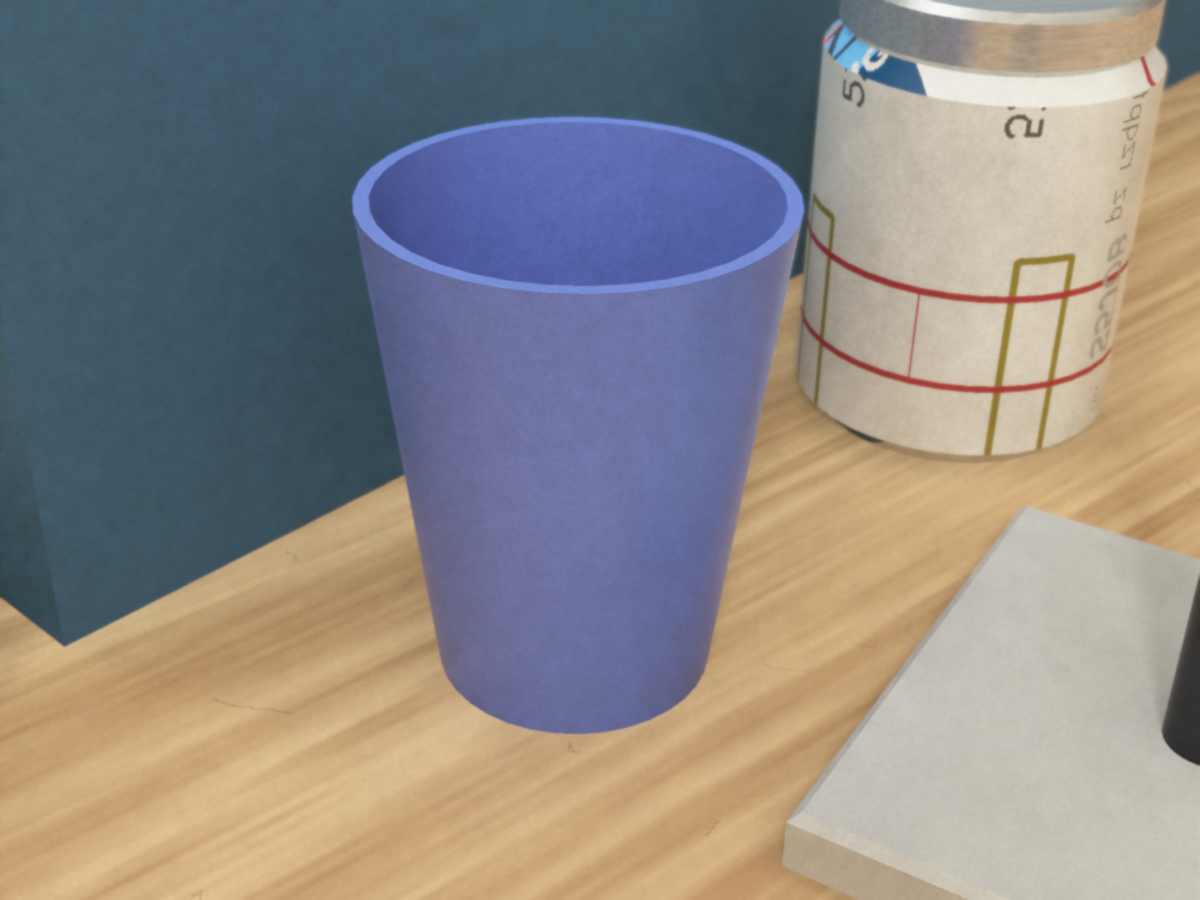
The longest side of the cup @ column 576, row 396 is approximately 125 mm.
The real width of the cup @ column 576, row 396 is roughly 72 mm.
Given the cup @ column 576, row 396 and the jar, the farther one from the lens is the jar.
